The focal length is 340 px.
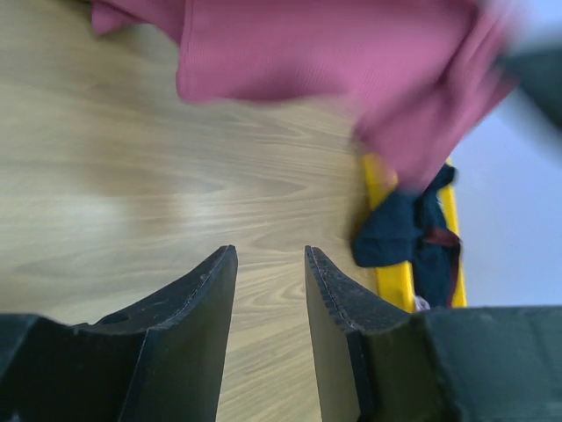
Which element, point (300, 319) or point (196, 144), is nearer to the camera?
point (196, 144)

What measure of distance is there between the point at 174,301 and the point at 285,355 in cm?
36.1

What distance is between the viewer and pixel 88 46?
287 millimetres

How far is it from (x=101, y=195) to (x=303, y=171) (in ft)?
0.85

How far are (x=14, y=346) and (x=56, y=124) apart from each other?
0.29 m

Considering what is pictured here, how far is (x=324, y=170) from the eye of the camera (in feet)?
1.65

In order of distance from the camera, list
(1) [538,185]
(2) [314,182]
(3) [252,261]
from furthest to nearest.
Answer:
(1) [538,185]
(2) [314,182]
(3) [252,261]

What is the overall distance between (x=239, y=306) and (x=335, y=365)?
0.31 metres

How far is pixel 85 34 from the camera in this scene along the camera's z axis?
28.7 centimetres

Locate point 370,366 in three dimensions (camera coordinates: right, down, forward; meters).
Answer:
(0.013, 0.023, 0.053)

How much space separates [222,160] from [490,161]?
24.17 inches

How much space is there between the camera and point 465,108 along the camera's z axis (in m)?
0.20

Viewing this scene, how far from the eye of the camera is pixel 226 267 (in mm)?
125

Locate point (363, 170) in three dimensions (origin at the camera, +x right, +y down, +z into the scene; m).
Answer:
(0.134, -0.077, 0.576)

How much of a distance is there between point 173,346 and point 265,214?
348mm

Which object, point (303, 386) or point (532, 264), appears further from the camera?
point (532, 264)

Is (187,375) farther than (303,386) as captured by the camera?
No

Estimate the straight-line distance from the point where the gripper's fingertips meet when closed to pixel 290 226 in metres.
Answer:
0.29

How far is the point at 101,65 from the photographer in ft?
0.96

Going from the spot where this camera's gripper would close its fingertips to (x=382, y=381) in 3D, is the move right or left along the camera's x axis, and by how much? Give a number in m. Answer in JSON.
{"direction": "right", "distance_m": 0.021}

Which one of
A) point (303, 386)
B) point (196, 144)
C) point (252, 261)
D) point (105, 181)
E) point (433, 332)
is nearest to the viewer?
point (433, 332)

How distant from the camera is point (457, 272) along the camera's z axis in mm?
638

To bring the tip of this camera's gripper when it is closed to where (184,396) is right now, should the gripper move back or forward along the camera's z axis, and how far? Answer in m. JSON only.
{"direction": "back", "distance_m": 0.075}

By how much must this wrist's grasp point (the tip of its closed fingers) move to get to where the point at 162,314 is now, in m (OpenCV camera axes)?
(-0.021, 0.006, -0.073)

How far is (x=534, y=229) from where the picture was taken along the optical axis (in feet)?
2.21

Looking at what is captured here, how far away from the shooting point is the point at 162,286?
315mm

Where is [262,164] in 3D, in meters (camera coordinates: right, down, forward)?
(-0.025, -0.062, 0.418)
